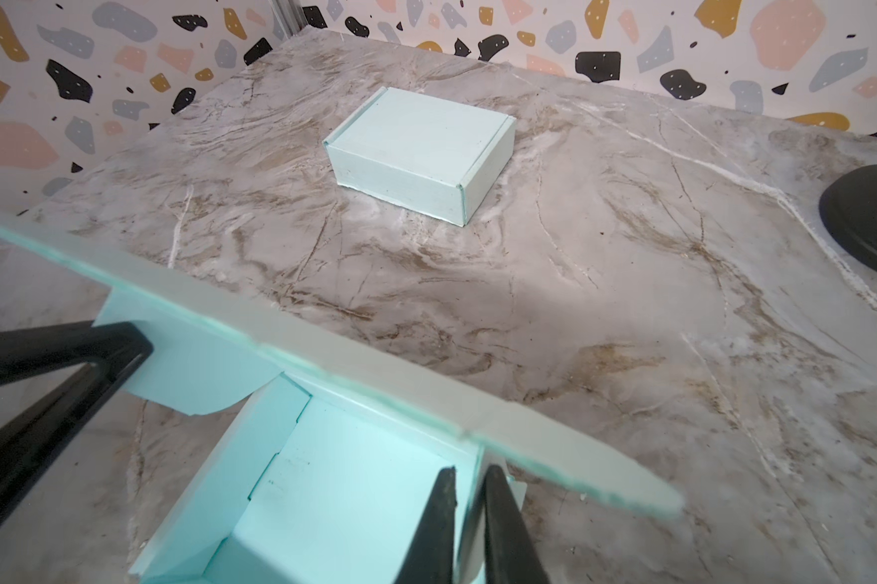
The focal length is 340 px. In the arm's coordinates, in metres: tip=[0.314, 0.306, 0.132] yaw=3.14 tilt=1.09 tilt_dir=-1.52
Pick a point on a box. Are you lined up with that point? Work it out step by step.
Box: at (419, 150)
Spot straight below the gripper: (490, 515)
Error right in the image: about -0.047 m
Error up in the image: about 0.258 m
Image right, in the arm's axes = (cos(yaw), sin(yaw)) = (cos(3.14), sin(3.14)) = (-1.000, 0.002)
Image up, in the arm's axes = (-sin(yaw), cos(yaw)) = (-0.002, -1.000)
Move = error right * image right + error up * image up = -0.047 * (-1.000, 0.002) + 0.258 * (-0.002, -1.000) = (0.046, -0.258) m
New position = tip + move = (0.314, 0.306) + (0.046, -0.258) = (0.360, 0.048) m
Distance to move = sqrt(0.046^2 + (-0.258)^2) = 0.262 m
Lined up (within 0.02 m)? 0.262 >= 0.02, so no
